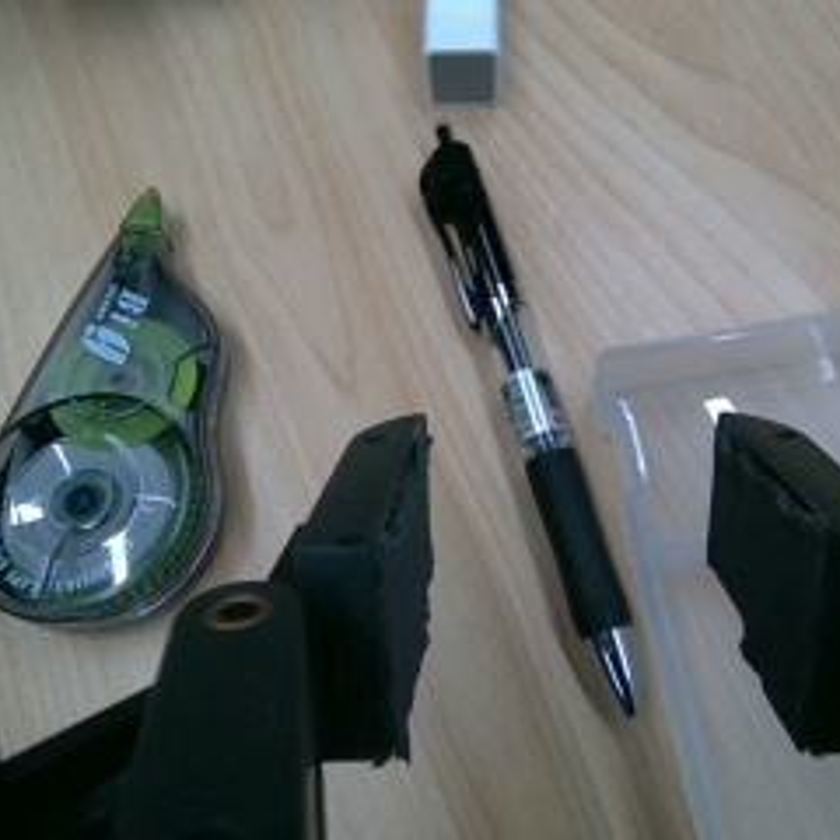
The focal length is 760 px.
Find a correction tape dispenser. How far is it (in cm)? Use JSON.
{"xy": [92, 498], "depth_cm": 15.0}
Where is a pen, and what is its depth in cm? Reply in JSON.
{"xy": [456, 201], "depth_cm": 18.5}
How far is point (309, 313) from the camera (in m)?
0.182
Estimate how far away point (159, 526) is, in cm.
15.0
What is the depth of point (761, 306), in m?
0.186
